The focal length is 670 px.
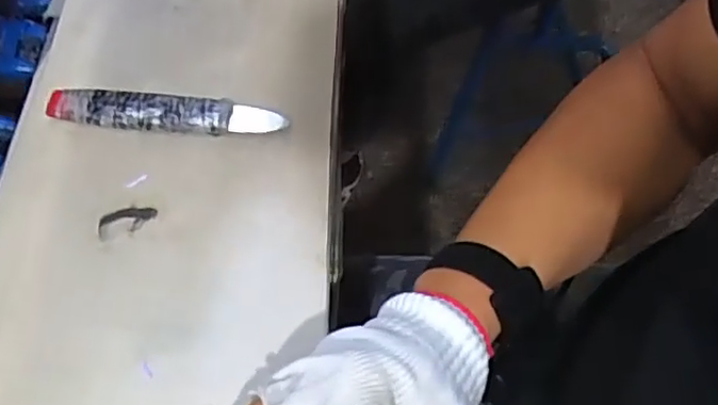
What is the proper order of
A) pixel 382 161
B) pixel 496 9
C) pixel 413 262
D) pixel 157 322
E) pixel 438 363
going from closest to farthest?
pixel 438 363, pixel 157 322, pixel 413 262, pixel 496 9, pixel 382 161

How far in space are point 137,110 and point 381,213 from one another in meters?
0.843

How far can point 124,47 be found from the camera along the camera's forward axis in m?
0.506

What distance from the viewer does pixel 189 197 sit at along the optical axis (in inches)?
17.80

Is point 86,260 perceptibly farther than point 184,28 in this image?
No

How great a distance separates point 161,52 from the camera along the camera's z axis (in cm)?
50.7

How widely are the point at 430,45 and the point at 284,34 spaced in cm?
40.5

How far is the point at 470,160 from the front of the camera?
1.302m

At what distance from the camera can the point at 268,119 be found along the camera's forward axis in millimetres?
472

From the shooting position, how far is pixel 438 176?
1292mm

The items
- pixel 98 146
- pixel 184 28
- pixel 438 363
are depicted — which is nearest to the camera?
pixel 438 363

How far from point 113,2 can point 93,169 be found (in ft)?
0.501

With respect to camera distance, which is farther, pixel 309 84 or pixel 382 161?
pixel 382 161

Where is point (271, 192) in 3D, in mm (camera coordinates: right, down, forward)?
(-60, -7, 456)

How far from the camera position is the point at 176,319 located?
415 mm

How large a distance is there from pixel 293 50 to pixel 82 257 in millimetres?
213

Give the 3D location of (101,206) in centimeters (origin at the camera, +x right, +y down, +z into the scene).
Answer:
(-17.1, 0.2, 44.2)

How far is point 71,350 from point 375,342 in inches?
7.68

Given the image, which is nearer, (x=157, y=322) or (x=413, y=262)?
(x=157, y=322)

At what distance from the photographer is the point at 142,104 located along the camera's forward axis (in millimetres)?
465

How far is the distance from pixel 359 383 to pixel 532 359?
227 mm

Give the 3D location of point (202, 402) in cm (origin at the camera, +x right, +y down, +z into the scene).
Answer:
(-9.1, 11.7, 38.9)

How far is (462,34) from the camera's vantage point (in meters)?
0.897
